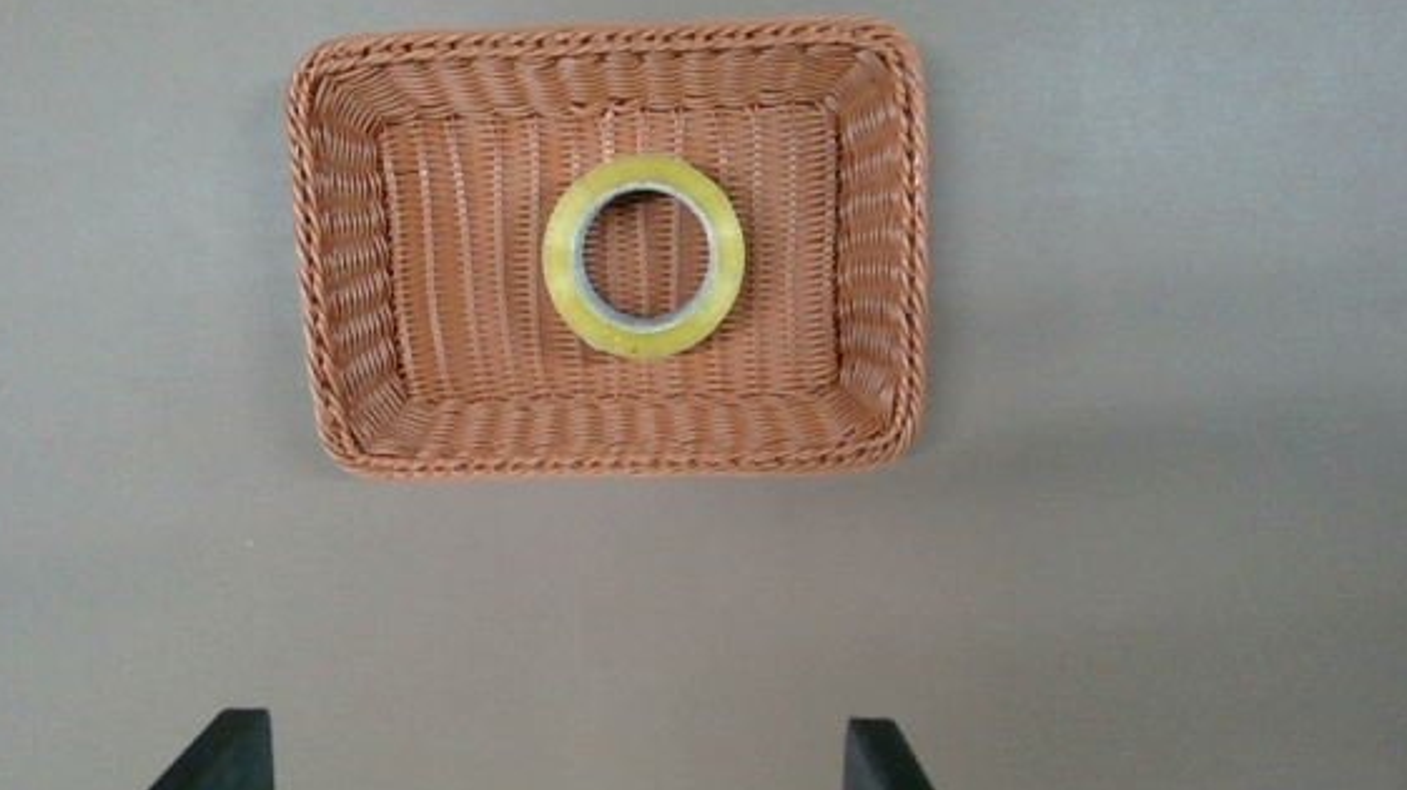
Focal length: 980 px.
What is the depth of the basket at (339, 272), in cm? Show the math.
Real size ≈ 34.8 cm
Edge pixels: (299, 263), (925, 241)
Size in pixels = √((925 − 299)² + (263 − 241)²) = 626 px
Depth = focal length × real size ÷ size in pixels = 980 × 34.8 ÷ 626 = 54.5 cm
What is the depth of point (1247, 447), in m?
0.604
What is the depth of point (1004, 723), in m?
0.639
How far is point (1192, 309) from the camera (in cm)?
59.2
